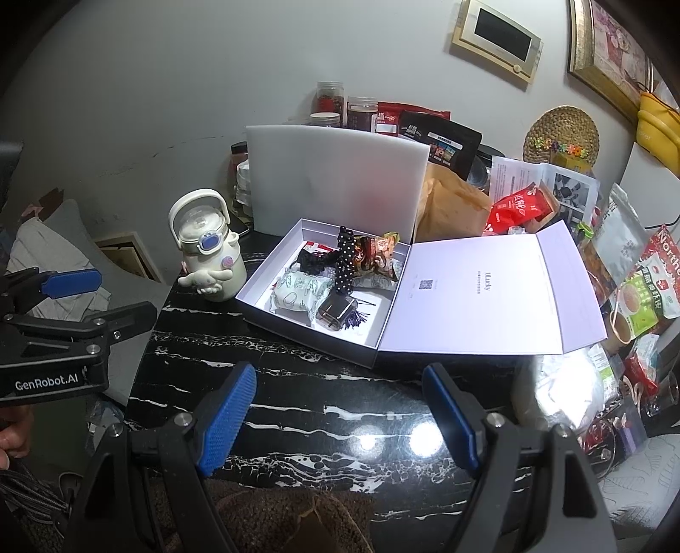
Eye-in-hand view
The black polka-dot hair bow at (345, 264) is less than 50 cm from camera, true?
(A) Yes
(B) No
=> (A)
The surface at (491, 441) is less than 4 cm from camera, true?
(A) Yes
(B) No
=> (B)
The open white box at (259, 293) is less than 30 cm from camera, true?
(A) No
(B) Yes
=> (A)
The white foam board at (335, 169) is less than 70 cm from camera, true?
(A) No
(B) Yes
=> (B)
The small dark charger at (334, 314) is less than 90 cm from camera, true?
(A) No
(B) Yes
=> (B)
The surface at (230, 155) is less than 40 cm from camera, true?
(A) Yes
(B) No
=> (B)
